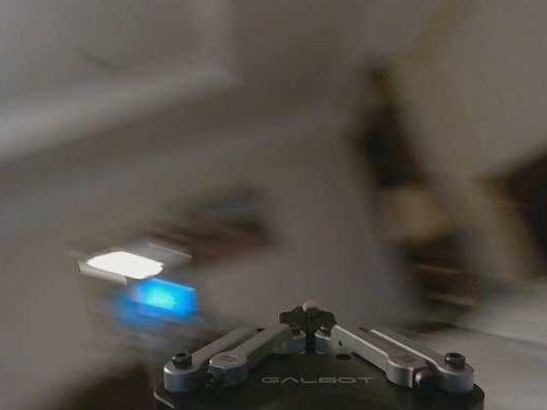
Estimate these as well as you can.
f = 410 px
How far away from the viewer does pixel <197, 156> sit (meters)? Reply in plain English. -> It's roughly 3.63 m from the lens.
Can you tell me which is farther away, pixel <194, 75> or pixel <102, 325>? Reply in plain English. -> Pixel <102, 325> is farther.
What is the depth value of pixel <114, 280> (meters)? Reply in plain English. -> It's 3.38 m away.
